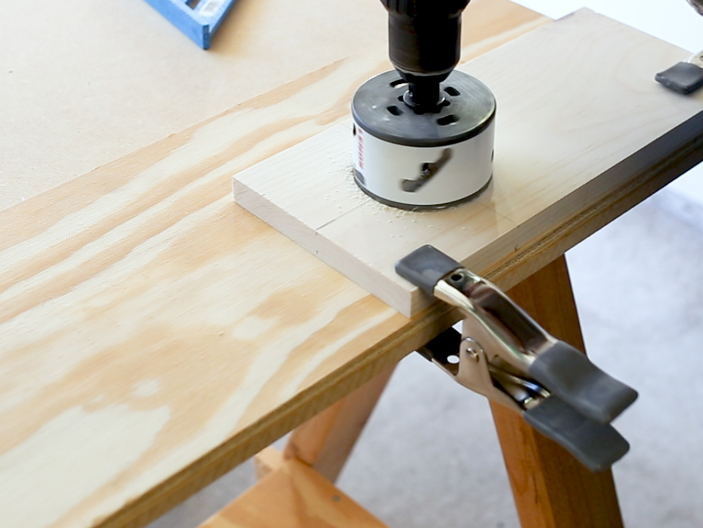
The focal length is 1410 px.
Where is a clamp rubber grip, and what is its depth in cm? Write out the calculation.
Location: (581, 382)
Endpoints: (536, 355), (623, 410)
Apparent span = sqrt((623 - 536)**2 + (410 - 355)**2) = 103 px
Real span ~ 5.8 cm
Depth = focal length * real span / apparent span = 1410 * 5.8 / 103 = 79.4 cm
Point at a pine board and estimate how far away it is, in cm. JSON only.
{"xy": [535, 166], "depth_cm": 99.6}
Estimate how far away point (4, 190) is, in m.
0.996
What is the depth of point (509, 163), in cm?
100.2
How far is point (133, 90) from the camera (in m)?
1.109
